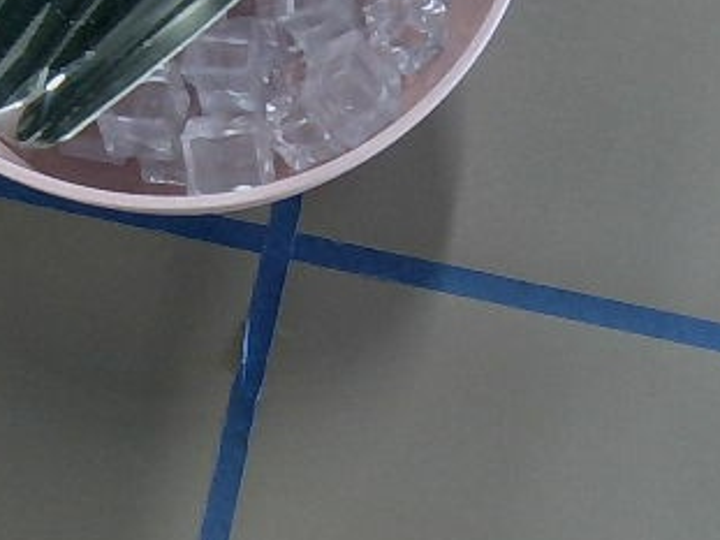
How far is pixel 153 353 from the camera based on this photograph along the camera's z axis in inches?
14.38

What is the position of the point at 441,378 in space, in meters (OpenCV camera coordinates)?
(0.028, 0.038, 0.372)

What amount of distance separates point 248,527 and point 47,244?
0.391 ft

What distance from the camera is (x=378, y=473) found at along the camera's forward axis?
36.5cm

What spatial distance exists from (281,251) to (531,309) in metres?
0.09

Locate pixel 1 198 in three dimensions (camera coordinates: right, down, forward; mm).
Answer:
(-123, -24, 370)

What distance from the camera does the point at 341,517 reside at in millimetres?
361

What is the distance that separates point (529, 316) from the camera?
378 millimetres

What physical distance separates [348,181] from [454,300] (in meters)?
0.06

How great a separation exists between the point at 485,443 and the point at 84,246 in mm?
154

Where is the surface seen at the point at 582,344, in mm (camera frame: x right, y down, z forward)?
(78, 26, 378)

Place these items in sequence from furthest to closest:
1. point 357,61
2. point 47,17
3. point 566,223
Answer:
point 566,223, point 357,61, point 47,17

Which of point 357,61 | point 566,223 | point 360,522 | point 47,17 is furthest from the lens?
point 566,223

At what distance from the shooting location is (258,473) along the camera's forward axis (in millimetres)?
361

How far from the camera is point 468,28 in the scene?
31.2 centimetres

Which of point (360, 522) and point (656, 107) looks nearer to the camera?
point (360, 522)

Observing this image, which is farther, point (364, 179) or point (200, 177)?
point (364, 179)

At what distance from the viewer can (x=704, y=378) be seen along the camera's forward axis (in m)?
0.38

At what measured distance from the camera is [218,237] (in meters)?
0.37

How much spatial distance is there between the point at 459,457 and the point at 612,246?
93 mm

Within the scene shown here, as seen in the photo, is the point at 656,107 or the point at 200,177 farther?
the point at 656,107

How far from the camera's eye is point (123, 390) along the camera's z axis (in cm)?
36.2

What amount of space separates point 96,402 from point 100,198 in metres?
0.11
